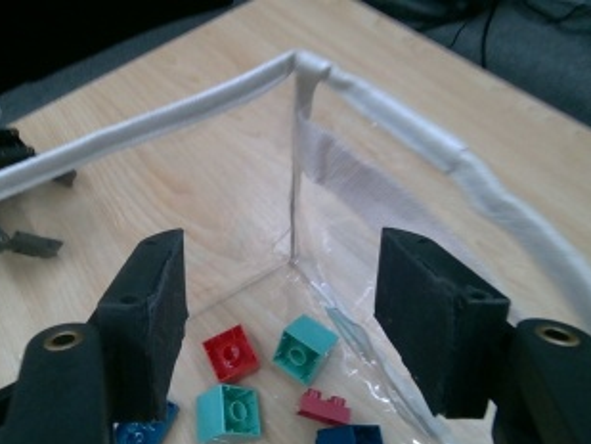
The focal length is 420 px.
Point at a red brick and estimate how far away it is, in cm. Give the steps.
Position in the image: (230, 351)
Edges: (222, 333), (241, 377)
Span in the image = sqrt((241 - 222)**2 + (377 - 333)**2) = 48 px
True span ~ 3.3 cm
Distance = focal length * true span / span in the image = 420 * 3.3 / 48 = 28.9 cm
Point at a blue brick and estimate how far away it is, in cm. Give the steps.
Position in the image: (354, 441)
Edges: (316, 442), (381, 442)
Span in the image = 381 - 316 = 65 px
True span ~ 4.0 cm
Distance = focal length * true span / span in the image = 420 * 4.0 / 65 = 25.8 cm
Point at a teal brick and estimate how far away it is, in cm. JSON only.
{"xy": [305, 349], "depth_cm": 28.8}
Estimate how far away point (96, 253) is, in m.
0.372
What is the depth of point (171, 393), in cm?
30.4
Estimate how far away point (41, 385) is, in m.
0.057
